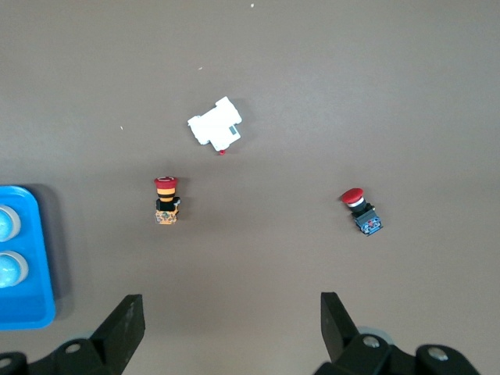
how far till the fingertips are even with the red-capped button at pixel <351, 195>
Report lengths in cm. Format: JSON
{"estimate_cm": 34.6}

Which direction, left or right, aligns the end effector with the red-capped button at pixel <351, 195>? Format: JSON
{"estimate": "right"}

